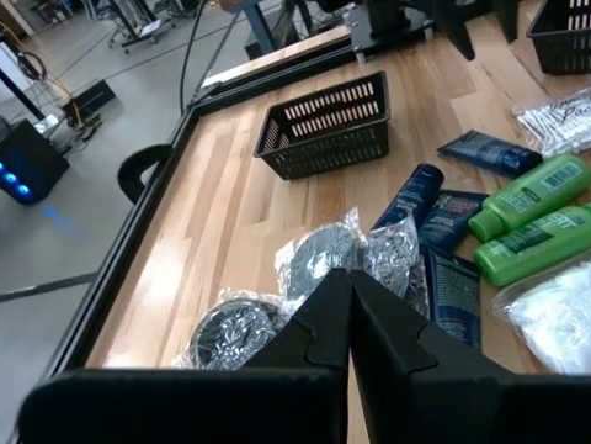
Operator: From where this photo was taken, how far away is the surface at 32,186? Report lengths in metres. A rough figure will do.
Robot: ~3.2 meters
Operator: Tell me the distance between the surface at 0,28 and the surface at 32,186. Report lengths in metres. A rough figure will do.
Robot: ~1.8 meters
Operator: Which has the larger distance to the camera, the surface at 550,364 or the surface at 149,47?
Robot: The surface at 149,47
